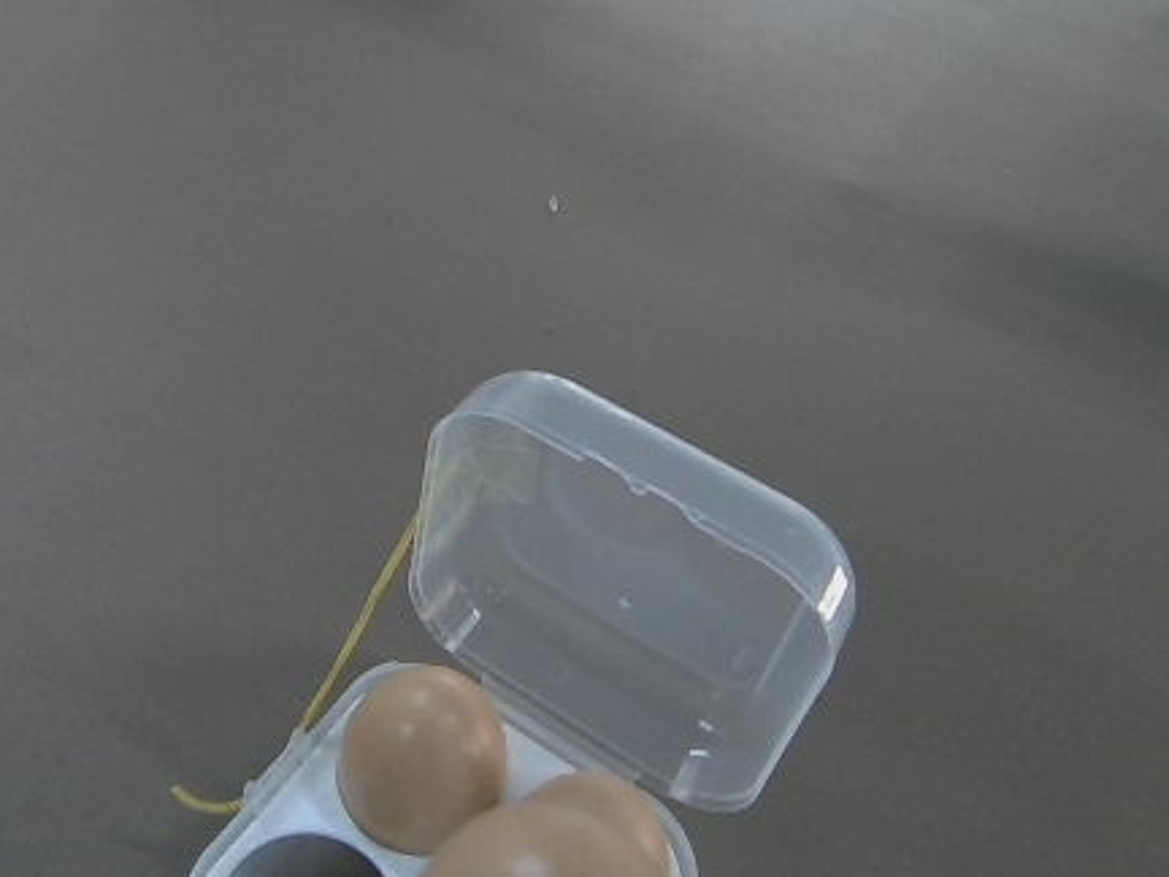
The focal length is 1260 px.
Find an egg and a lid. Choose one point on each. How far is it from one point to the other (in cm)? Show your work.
Egg: at (423, 737), depth ≈ 30.4 cm
Lid: at (653, 607), depth ≈ 30.1 cm
Gap in the image plane ≈ 6.4 cm
Depth gap = 30.4 - 30.1 = 0.3 cm
Total distance = sqrt(gap in the image plane^2 + depth gap^2) = sqrt(6.4^2 + 0.3^2) = 6.4 cm
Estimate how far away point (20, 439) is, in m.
0.428
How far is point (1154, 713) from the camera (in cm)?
42.7
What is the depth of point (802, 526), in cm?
27.1
